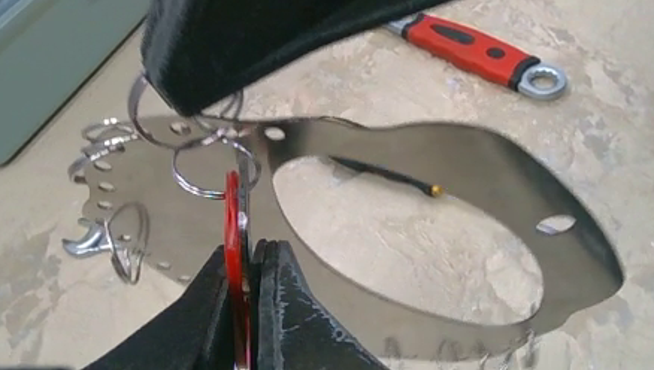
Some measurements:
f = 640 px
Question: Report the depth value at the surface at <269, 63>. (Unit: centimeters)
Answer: About 11.5 cm.

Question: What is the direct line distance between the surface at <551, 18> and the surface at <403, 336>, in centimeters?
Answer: About 29.9 cm.

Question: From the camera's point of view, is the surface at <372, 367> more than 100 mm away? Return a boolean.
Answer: False

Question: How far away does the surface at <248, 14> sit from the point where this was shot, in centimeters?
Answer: About 10.7 cm.

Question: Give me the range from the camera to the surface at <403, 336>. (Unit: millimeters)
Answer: About 377 mm.

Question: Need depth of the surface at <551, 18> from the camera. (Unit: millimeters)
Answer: About 523 mm.

